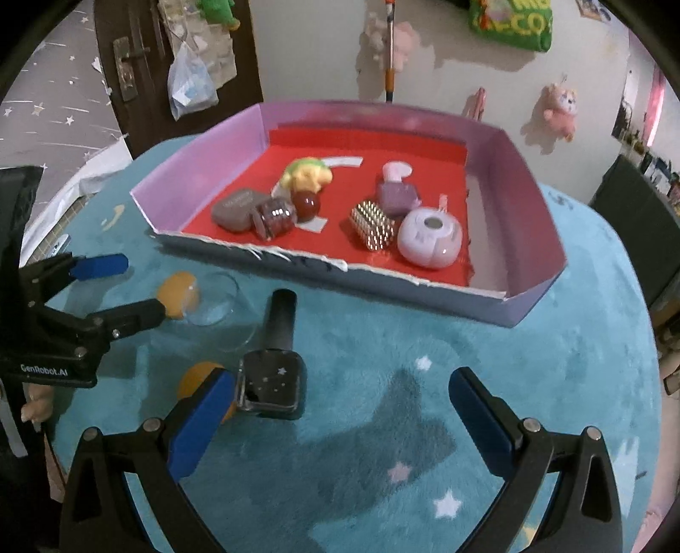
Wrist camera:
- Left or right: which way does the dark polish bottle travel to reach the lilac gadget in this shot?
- Right
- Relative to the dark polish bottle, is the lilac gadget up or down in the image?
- Up
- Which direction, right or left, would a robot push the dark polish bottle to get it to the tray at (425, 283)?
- Right
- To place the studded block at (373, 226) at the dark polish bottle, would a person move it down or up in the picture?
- Down
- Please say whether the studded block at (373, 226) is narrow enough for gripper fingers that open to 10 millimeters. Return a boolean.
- False
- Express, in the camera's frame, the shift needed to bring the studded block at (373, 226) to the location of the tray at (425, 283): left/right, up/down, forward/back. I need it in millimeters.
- Right 21 millimeters, down 42 millimeters, back 48 millimeters
